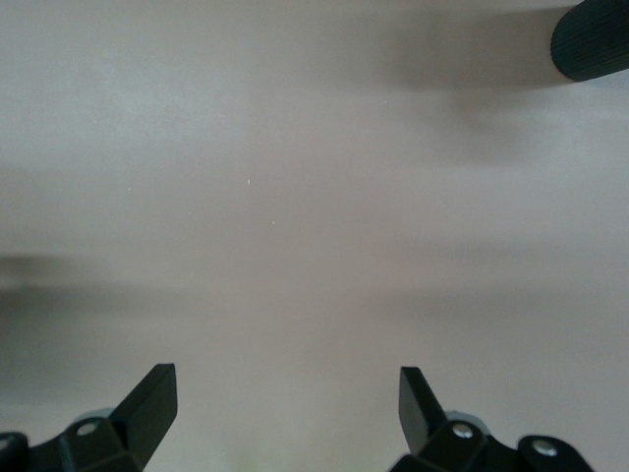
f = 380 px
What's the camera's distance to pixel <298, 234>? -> approx. 552 millimeters
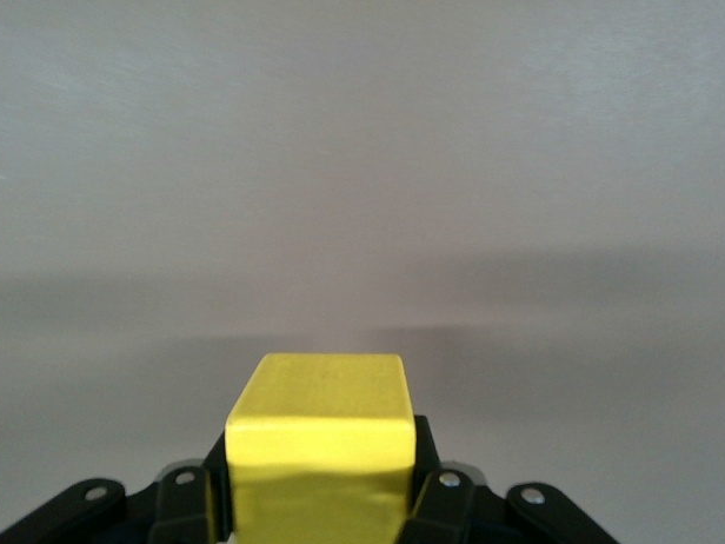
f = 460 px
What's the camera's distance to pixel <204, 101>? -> approx. 227 millimeters
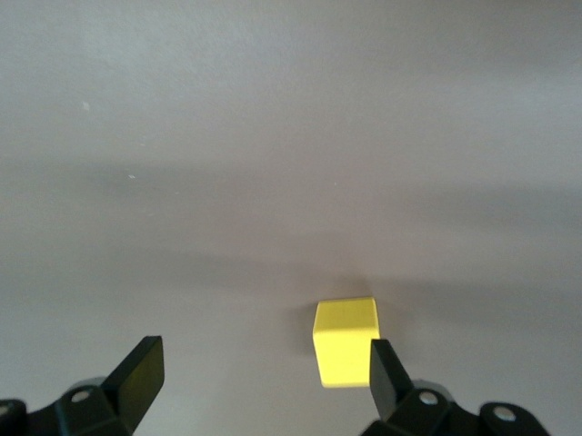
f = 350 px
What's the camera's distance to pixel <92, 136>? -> approx. 298 millimeters
